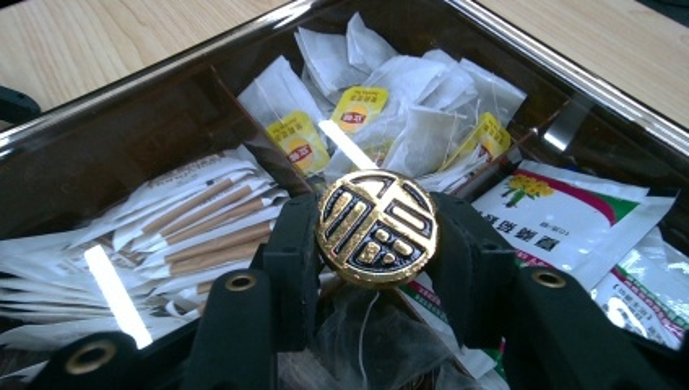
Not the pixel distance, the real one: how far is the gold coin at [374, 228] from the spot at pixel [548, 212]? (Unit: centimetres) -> That's roughly 10cm.
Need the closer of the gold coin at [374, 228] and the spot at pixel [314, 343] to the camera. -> It's the gold coin at [374, 228].
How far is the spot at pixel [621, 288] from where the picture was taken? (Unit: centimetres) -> Roughly 13cm from the viewpoint.
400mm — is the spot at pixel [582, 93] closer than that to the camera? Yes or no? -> yes
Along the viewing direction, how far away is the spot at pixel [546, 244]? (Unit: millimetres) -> It's roughly 140mm from the lens.
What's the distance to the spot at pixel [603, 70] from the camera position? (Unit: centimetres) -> Close to 26cm.
